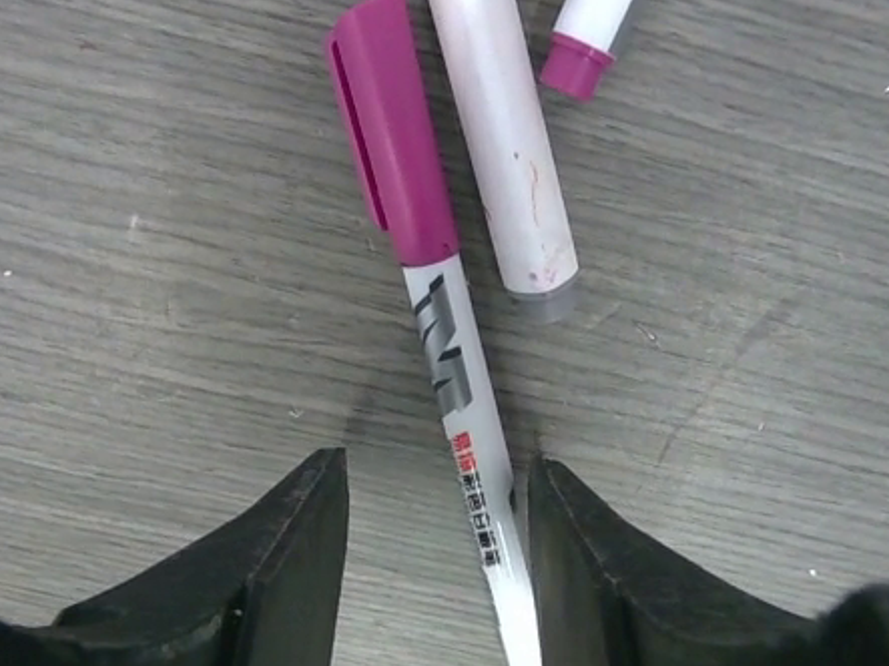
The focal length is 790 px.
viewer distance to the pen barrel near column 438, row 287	5 inches.
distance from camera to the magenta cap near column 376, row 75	5 inches.
